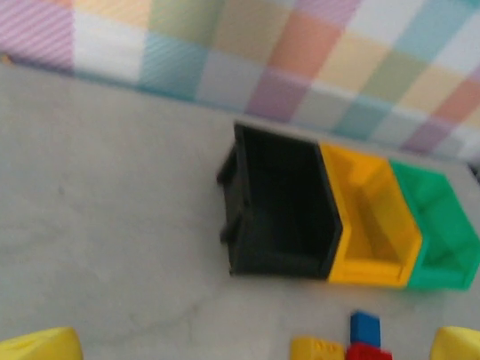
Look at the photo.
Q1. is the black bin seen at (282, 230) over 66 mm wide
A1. yes

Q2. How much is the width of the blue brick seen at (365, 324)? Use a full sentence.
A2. The real-world width of the blue brick seen at (365, 324) is close to 36 mm.

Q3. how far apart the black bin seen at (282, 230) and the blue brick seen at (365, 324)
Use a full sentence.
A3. The 3D distance between the black bin seen at (282, 230) and the blue brick seen at (365, 324) comes to 152 mm.

